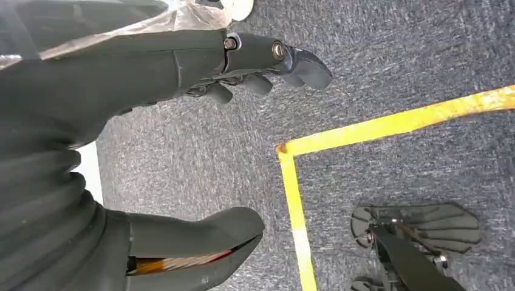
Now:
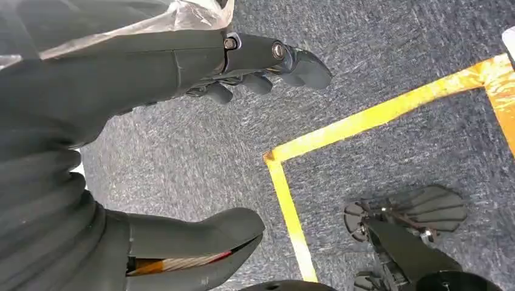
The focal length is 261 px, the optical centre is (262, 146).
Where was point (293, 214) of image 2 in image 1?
[298, 210]
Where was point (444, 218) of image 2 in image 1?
[456, 238]
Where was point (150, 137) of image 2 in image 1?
[163, 112]
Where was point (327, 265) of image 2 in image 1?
[325, 264]
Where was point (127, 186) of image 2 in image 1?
[136, 157]
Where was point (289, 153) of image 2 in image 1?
[303, 148]
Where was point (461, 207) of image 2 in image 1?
[476, 229]
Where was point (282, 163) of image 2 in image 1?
[295, 157]
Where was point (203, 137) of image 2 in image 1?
[217, 120]
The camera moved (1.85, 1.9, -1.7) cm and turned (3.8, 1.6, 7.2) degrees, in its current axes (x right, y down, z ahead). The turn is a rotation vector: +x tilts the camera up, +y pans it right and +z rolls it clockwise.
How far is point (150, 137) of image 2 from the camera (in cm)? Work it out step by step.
Same point in image 1: (163, 112)
Lens distortion: small
Without the rotation = (163, 112) rotated by (-3.8, -1.6, -7.2) degrees = (153, 142)
Shift in y = 142 - 137 = 5 px, too small to triangulate
Estimated depth ≈ 101.6 cm
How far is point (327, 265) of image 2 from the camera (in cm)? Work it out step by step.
Same point in image 1: (325, 264)
Lens distortion: small
Without the rotation = (325, 264) rotated by (-3.8, -1.6, -7.2) degrees = (335, 276)
Shift in y = 276 - 265 = 11 px
Pixels from centre = 276 - 146 = 130 px
Depth = (focal length * move down - pixels from centre * move ahead) / shift = (261 * 1.9 - 130 * (-1.7)) / 11 = (495.9 - (-221)) / 11 = 716.9 / 11 = 65.2 cm
